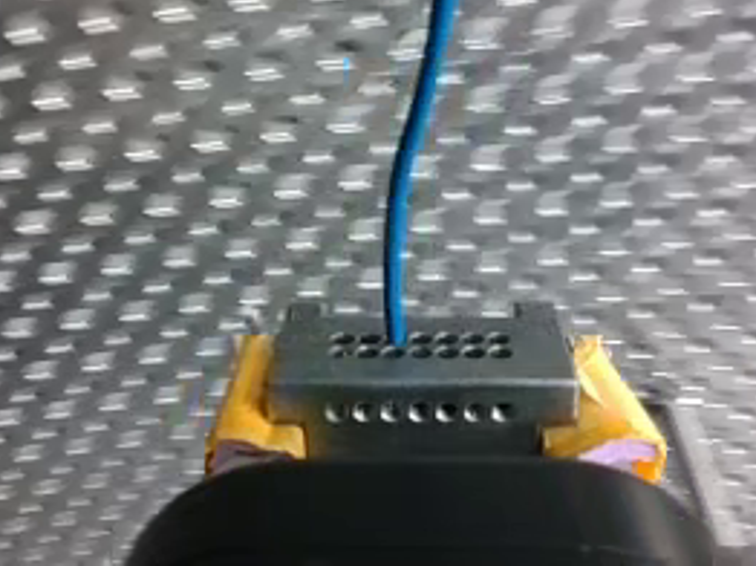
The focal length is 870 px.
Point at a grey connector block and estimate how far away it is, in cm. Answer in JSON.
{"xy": [457, 394], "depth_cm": 11.4}
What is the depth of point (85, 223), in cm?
26.8
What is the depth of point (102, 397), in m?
0.31
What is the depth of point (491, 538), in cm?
7.8
